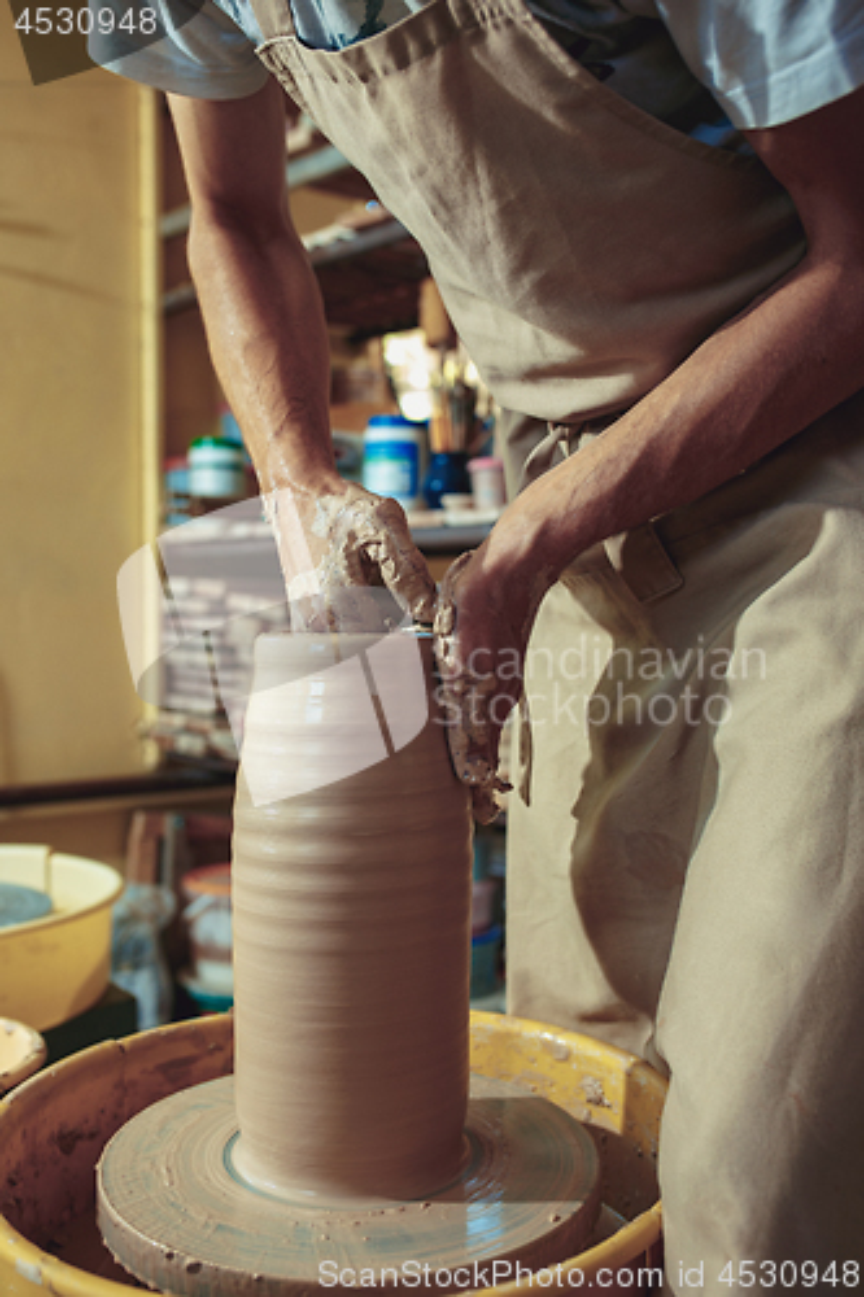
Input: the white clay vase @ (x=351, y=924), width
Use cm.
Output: My estimate is 15.1 centimetres.
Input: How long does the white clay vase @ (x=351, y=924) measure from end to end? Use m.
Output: I'd say 0.370 metres.
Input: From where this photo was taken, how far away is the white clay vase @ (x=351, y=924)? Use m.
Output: I'd estimate 0.964 metres.
